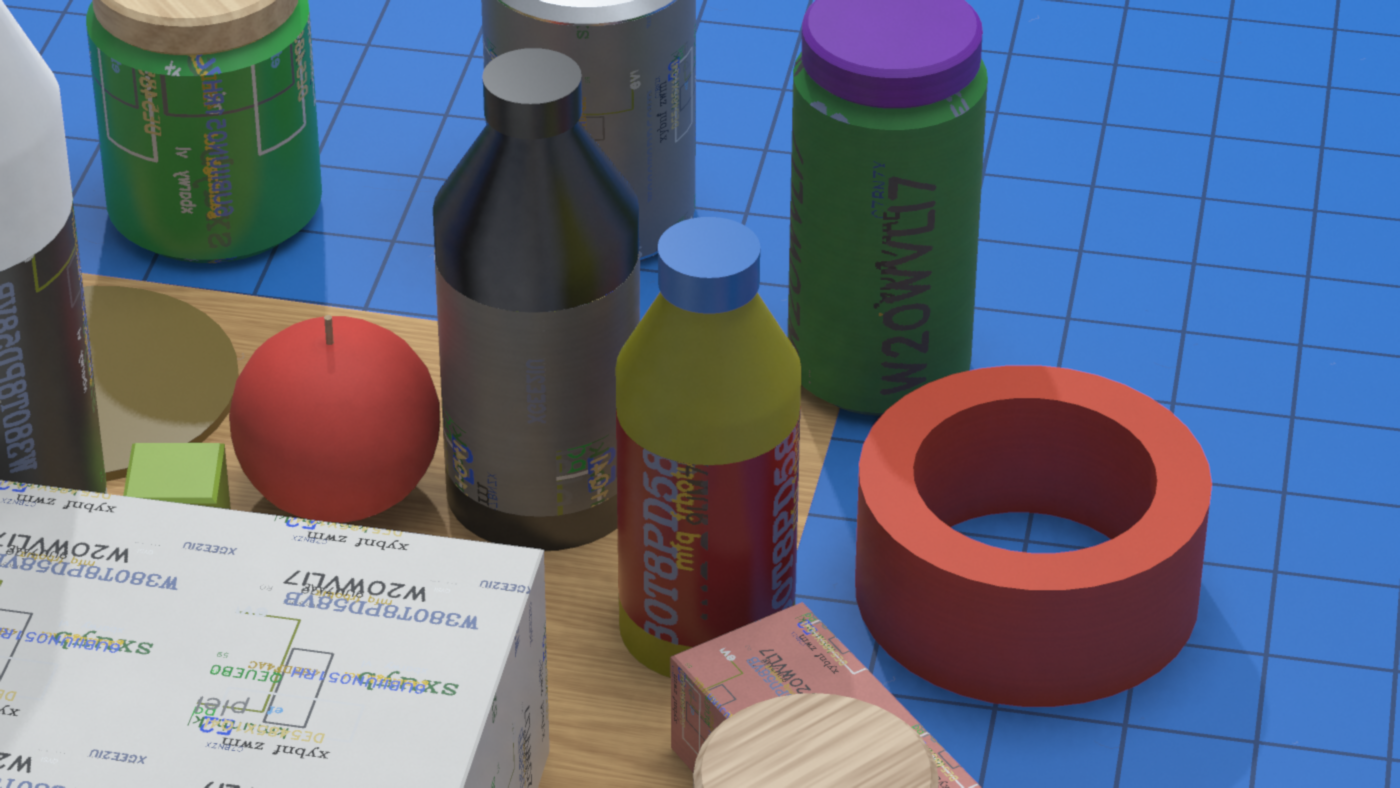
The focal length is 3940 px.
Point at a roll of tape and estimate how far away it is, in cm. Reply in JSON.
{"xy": [1023, 600], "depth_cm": 118.7}
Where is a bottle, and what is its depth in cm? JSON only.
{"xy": [534, 312], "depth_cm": 120.9}
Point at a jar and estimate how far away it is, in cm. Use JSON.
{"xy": [885, 197], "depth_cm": 126.1}
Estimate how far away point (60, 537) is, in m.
1.15
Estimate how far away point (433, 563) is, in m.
1.14
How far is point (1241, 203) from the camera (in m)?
1.42
